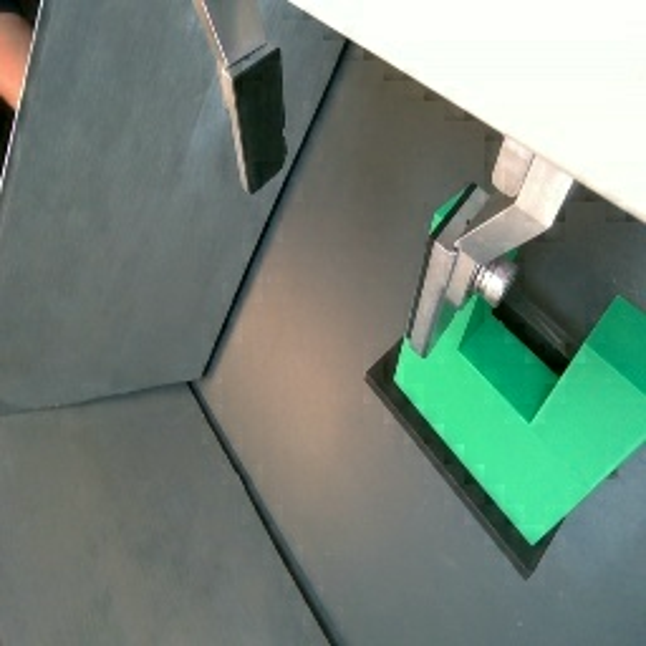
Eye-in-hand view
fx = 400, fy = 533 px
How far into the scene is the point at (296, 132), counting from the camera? Somewhere near 325 mm.
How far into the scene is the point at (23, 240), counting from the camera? Somewhere near 346 mm.
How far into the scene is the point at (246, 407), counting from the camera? Somewhere near 364 mm.
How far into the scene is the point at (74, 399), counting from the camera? Somewhere near 392 mm.
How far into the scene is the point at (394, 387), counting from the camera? Somewhere near 249 mm.
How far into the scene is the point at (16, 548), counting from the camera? Somewhere near 335 mm.
